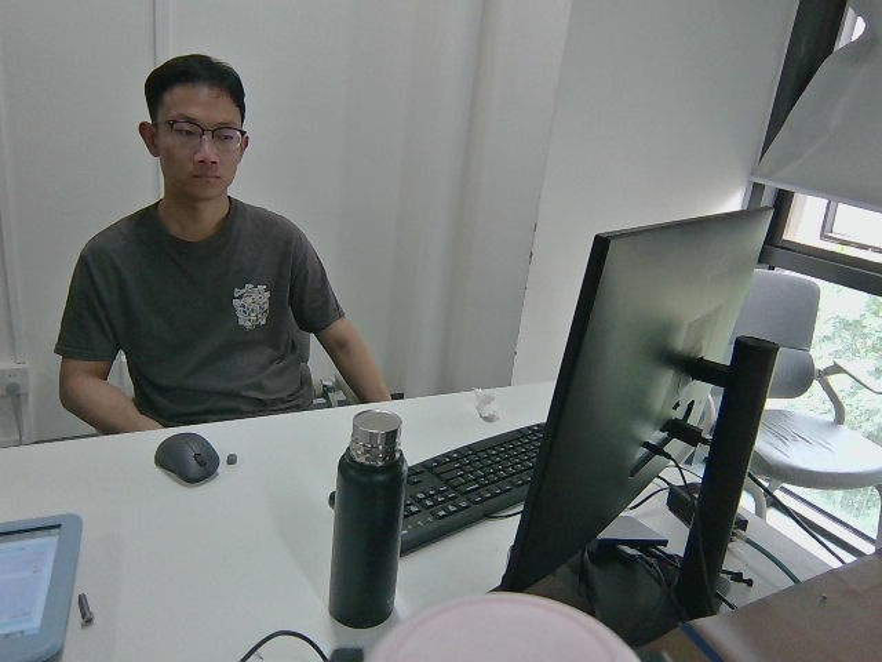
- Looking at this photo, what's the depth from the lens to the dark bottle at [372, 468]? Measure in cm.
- 61.3 cm
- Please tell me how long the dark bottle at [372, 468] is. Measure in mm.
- 231 mm
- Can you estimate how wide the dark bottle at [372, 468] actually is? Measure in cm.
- 6.4 cm
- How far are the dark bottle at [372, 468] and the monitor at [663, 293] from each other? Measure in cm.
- 31.2 cm
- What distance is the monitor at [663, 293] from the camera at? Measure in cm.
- 54.4 cm
